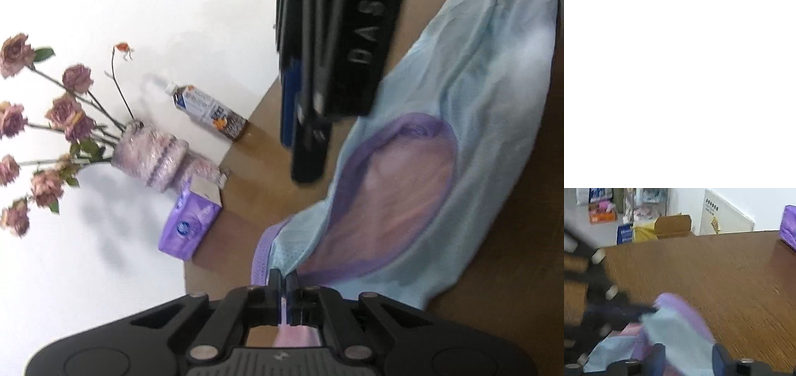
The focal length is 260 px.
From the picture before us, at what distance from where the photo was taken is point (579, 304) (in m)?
0.291

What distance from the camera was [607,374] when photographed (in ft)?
0.271

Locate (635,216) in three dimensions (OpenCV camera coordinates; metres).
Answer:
(-0.327, -0.480, 1.872)

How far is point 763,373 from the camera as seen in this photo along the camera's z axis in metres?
0.083

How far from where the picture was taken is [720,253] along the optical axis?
0.411 meters

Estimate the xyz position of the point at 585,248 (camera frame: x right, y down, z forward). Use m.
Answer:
(-0.065, -0.023, 0.173)

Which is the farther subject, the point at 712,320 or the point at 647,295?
the point at 647,295

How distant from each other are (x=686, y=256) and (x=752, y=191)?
2.153ft

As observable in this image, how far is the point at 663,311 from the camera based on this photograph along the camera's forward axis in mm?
216

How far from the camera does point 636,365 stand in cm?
9.3

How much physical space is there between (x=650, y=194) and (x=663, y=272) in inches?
60.31

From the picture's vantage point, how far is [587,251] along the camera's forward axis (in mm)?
175

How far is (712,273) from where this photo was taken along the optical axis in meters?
0.366

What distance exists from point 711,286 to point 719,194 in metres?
0.907

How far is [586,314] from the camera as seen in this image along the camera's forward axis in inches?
6.91

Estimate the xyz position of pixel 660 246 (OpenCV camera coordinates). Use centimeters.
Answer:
(-3.0, -5.7, 41.5)

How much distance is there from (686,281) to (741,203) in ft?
2.476

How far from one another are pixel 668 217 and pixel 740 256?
972 mm

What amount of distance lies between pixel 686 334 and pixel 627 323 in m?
0.046
